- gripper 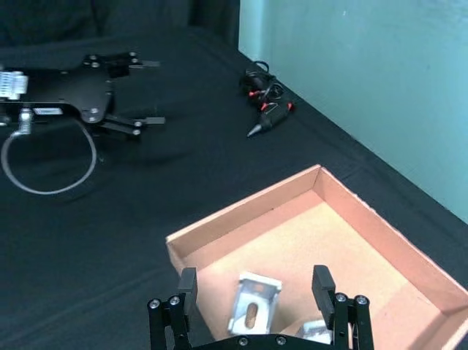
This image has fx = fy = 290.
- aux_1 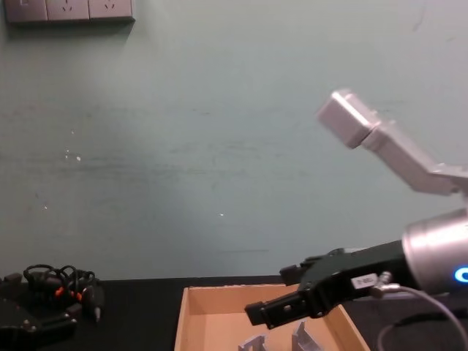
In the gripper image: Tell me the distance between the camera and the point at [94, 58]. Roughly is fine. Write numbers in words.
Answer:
thirty centimetres
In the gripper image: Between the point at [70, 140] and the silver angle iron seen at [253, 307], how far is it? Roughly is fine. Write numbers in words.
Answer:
thirty-three centimetres
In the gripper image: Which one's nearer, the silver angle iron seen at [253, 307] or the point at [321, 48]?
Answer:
the silver angle iron seen at [253, 307]
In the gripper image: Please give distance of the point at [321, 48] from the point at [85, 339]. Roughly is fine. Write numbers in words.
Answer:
eighty-three centimetres
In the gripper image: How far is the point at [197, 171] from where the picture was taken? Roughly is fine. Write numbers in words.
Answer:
thirty-eight centimetres
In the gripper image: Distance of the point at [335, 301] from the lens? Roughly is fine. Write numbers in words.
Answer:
thirteen centimetres
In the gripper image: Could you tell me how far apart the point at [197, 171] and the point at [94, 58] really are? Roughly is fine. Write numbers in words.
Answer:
seventeen centimetres
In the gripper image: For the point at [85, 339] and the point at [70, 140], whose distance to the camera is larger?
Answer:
the point at [70, 140]
